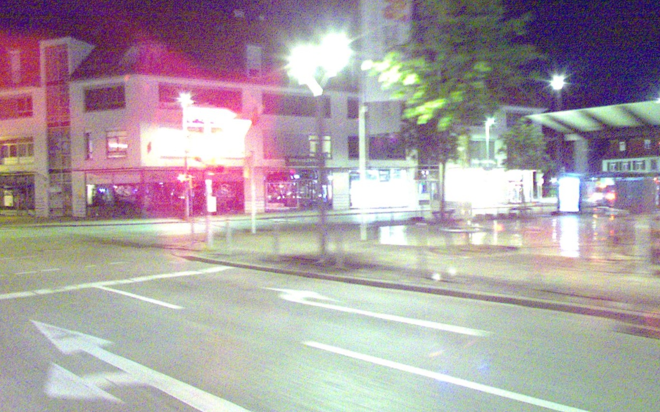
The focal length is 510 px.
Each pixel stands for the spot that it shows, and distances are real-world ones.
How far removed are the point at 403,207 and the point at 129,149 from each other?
78.5ft

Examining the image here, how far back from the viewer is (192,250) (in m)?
16.3

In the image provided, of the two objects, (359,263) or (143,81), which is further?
(143,81)

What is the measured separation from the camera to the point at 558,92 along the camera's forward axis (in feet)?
94.2

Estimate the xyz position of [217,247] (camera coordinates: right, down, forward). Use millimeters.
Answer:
(-3630, 1300, 17125)

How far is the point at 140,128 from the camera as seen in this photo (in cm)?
3771

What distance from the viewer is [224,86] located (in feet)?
131

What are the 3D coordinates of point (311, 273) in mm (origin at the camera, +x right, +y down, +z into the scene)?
(-328, 1258, 9957)

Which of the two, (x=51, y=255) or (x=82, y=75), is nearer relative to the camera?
(x=51, y=255)

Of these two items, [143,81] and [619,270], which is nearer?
[619,270]

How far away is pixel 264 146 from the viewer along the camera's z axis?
41624 millimetres

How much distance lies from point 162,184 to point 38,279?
92.4 feet

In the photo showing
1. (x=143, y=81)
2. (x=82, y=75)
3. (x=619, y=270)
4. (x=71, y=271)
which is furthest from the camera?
(x=82, y=75)

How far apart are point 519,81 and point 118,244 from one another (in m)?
15.7

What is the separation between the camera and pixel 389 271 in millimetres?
9514

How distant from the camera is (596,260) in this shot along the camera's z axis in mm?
9311

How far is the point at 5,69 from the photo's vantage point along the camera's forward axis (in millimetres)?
45654

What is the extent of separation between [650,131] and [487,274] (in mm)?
3704

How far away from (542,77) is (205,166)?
105ft

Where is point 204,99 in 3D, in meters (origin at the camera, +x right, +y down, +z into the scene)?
(-9.46, -7.92, 39.60)

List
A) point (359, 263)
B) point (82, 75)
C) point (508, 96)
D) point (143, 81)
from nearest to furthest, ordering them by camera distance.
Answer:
point (359, 263) → point (508, 96) → point (143, 81) → point (82, 75)

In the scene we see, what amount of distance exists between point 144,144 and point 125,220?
18.2 feet

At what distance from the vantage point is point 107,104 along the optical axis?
39.3 metres
